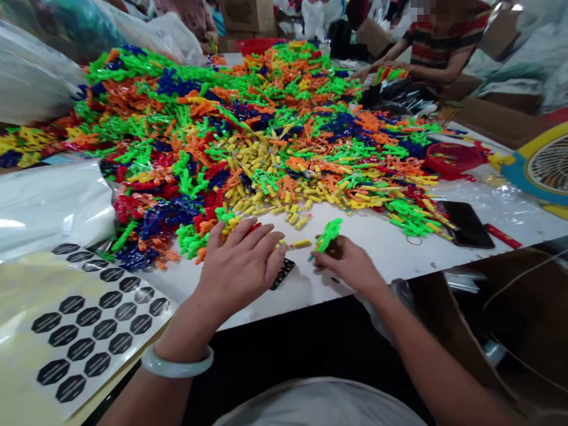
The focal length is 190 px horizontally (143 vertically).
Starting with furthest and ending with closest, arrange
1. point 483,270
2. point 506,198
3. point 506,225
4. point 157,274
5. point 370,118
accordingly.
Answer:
point 483,270 → point 370,118 → point 506,198 → point 506,225 → point 157,274

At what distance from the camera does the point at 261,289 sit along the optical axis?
8.03 inches

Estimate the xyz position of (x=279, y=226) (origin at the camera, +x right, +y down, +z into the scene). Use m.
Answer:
(-0.011, 0.042, 0.431)

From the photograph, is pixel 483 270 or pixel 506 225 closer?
pixel 506 225

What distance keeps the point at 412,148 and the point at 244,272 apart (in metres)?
0.65

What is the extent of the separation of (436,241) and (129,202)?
2.172ft

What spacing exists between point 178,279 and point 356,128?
0.69 metres

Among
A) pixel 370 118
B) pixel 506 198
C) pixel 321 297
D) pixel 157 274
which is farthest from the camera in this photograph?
pixel 370 118

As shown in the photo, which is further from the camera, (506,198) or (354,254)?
(506,198)

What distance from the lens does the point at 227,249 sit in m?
0.23

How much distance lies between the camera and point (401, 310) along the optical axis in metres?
0.23

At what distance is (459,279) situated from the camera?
2.377 feet

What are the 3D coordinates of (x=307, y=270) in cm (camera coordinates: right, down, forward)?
(4.6, 14.6, 35.3)

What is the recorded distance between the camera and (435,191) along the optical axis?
470 mm

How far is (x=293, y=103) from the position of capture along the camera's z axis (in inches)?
30.89

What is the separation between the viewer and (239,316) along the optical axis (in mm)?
301

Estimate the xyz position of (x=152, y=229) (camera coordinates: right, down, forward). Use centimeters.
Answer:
(-26.0, 4.4, 38.2)

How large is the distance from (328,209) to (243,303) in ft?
1.09

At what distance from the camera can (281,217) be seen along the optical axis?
0.44m

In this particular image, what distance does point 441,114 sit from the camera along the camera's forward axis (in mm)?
719

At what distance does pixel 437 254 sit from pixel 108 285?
615mm

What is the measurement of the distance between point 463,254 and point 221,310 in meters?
0.47

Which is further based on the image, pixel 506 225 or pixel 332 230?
pixel 506 225
